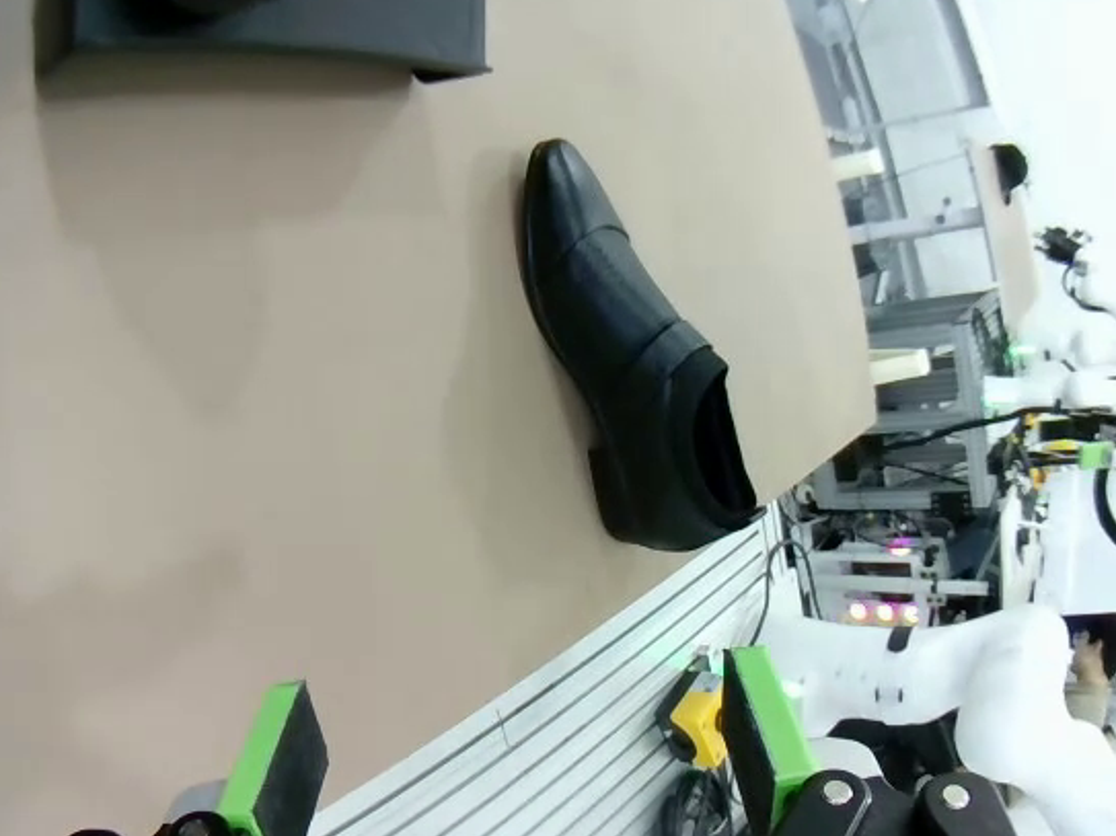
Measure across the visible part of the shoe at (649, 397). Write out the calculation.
Physical size ~ 26.6 cm
Endpoints: (562, 140), (699, 545)
Size in the image = sqrt((699 - 562)**2 + (545 - 140)**2) = 428 px
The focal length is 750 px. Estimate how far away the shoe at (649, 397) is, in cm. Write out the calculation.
Distance from the camera = focal length * physical size / size in the image = 750 * 26.6 / 428 = 46.6 cm
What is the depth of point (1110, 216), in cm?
236.6
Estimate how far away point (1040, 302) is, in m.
2.50
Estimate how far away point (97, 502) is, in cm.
28.1
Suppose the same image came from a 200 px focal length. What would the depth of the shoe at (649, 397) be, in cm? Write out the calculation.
Distance from the camera = focal length * physical size / size in the image = 200 * 26.6 / 428 = 12.4 cm
